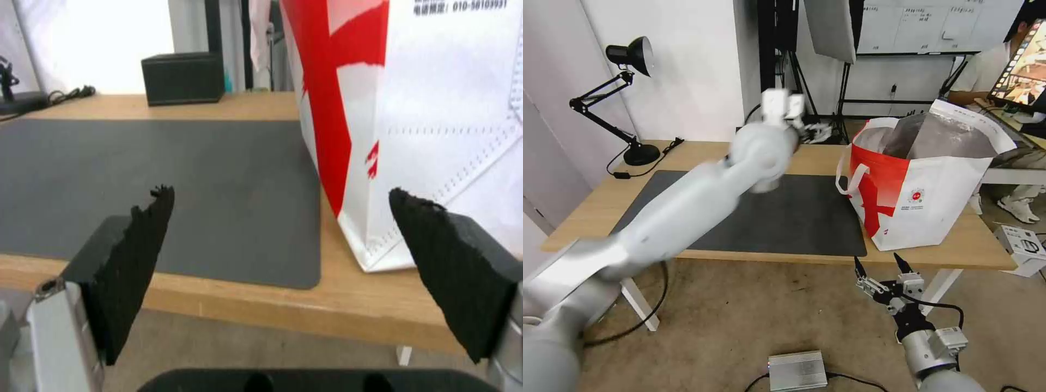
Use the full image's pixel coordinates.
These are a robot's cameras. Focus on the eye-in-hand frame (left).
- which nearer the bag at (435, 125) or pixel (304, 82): The bag at (435, 125).
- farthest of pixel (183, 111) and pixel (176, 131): Pixel (183, 111).
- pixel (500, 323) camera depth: 7.6 cm.
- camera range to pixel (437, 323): 22.3 cm.
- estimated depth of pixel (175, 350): 111.4 cm.
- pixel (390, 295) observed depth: 24.0 cm.
